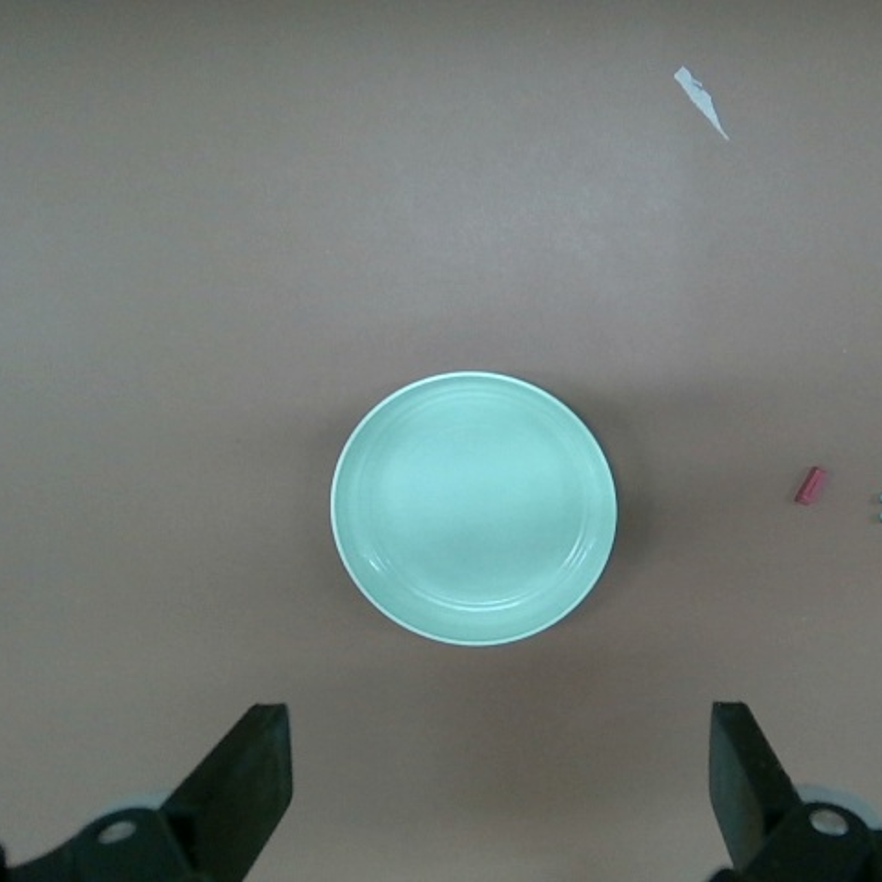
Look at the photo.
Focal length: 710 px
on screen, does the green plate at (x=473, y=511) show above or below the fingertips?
Above.

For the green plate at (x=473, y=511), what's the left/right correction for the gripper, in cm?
Left by 4.4 centimeters.

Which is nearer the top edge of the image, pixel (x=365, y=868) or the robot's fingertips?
The robot's fingertips.

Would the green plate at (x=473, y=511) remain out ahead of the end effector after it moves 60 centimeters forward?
No.

